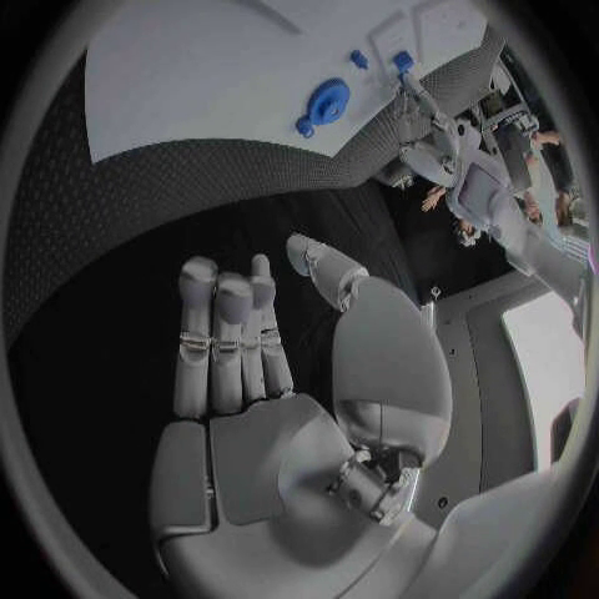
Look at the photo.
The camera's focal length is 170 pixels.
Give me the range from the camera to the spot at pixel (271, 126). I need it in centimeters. 15.9 cm.
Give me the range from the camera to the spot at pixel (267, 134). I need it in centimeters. 16.8 cm.
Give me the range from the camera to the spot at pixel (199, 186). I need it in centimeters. 18.3 cm.
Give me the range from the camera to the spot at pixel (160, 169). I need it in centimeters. 11.9 cm.
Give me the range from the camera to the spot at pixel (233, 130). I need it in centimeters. 13.6 cm.
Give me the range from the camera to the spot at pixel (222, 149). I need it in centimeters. 15.6 cm.
